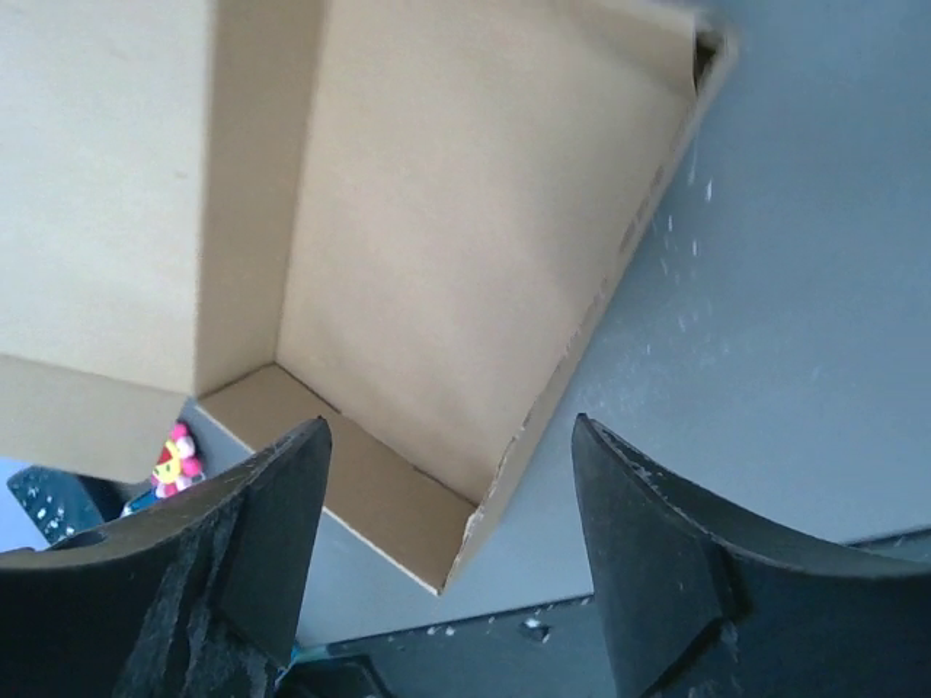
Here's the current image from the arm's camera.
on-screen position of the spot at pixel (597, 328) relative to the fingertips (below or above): Above.
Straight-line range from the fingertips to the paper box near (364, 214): 187 mm.
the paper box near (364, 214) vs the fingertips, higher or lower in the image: Higher.
